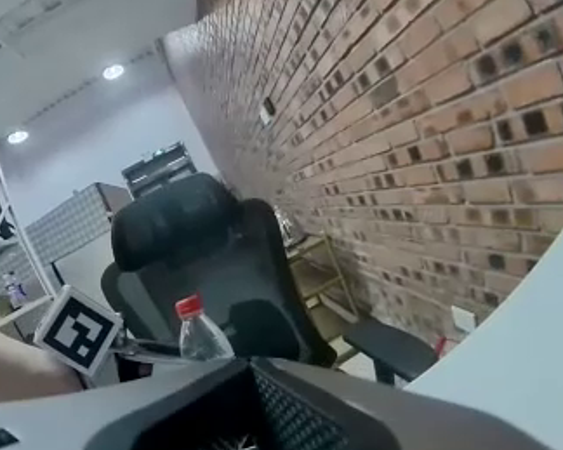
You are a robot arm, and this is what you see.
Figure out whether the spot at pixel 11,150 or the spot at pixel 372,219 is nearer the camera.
The spot at pixel 372,219 is closer to the camera.
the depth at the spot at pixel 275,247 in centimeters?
Depth: 72.4 centimeters.
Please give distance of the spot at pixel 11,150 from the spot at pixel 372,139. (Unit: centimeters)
I'd say 541.8 centimeters.
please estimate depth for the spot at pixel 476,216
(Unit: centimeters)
It's about 56.8 centimeters away.
